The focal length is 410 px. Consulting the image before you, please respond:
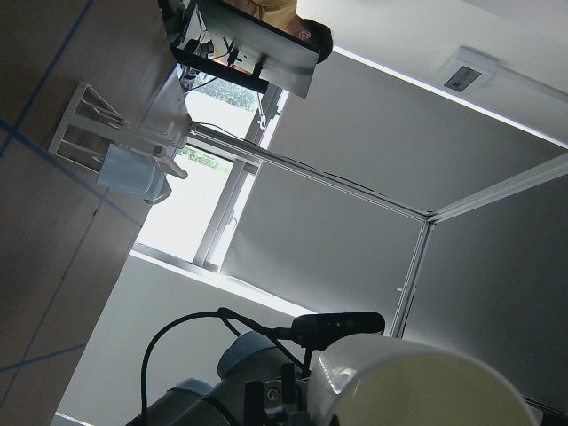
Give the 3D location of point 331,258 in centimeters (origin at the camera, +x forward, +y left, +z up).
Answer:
(261.7, -29.8, -27.5)

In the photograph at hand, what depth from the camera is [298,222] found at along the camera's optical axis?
8.675 ft

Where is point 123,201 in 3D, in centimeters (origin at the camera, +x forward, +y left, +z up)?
(110.5, 43.0, 3.8)

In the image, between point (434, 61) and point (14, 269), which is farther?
point (434, 61)

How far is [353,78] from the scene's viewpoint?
286.3cm

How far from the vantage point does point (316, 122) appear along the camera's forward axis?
110.71 inches

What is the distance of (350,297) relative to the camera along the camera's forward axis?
258.5 cm

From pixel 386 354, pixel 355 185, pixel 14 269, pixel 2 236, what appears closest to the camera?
pixel 386 354

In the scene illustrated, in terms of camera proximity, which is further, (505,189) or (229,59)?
(229,59)

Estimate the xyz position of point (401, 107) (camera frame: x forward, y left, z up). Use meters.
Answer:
(2.850, -0.809, 0.743)

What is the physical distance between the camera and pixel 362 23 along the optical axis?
248.6 centimetres

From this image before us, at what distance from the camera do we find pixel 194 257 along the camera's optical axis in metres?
2.709

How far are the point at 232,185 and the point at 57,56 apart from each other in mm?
2202

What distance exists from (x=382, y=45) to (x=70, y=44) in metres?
2.343

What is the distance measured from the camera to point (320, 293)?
257.7 cm

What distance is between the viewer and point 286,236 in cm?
262.5

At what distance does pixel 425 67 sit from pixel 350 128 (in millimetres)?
606

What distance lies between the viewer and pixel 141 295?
2.422m

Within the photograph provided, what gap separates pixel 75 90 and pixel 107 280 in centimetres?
69.4

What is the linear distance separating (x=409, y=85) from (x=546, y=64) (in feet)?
2.774

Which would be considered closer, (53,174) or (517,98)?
(53,174)

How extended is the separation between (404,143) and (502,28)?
0.894m

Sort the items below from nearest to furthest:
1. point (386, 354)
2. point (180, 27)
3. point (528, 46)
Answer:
1. point (386, 354)
2. point (180, 27)
3. point (528, 46)
